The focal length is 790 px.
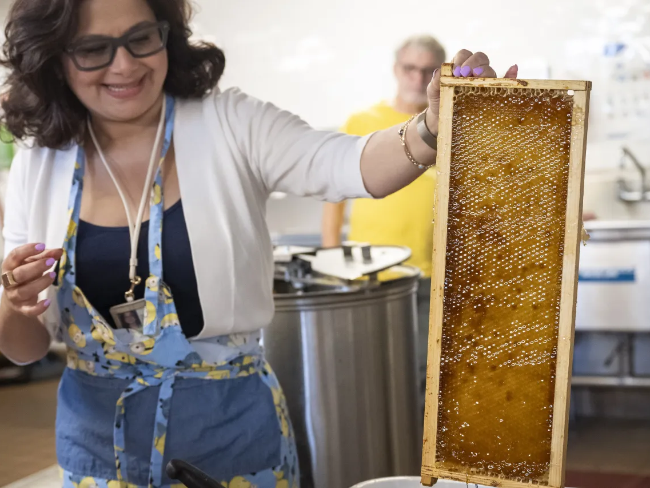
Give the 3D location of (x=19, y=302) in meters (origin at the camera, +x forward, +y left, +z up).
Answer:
(1.28, 0.50, -0.10)

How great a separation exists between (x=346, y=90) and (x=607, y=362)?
7.41ft

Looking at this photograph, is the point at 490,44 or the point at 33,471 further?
the point at 490,44

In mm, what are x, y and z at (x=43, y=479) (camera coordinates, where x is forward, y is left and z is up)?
(2261, 816, -683)

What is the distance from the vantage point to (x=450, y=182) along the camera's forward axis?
1.03m

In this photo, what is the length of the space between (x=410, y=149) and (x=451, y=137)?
20 cm

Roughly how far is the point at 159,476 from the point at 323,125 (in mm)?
3927

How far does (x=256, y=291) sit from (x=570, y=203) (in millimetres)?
644

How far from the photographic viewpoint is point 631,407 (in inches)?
172

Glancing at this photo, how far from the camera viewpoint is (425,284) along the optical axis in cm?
281

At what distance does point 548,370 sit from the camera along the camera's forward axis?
1.02 metres

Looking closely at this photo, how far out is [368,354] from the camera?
1.98 meters

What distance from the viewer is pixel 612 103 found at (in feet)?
15.1

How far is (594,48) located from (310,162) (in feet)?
12.2

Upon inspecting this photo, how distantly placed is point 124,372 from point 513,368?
74 centimetres

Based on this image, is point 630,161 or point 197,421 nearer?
point 197,421

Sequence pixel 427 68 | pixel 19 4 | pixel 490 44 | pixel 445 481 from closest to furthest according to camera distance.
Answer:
pixel 445 481 → pixel 19 4 → pixel 427 68 → pixel 490 44

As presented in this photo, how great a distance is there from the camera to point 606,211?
15.3ft

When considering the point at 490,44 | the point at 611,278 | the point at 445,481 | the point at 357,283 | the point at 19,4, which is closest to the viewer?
the point at 445,481

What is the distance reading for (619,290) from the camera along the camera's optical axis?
156 inches

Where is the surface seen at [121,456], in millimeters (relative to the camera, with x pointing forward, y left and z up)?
(1412, 368, -383)

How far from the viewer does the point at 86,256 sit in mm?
1429

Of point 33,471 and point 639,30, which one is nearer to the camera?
point 33,471
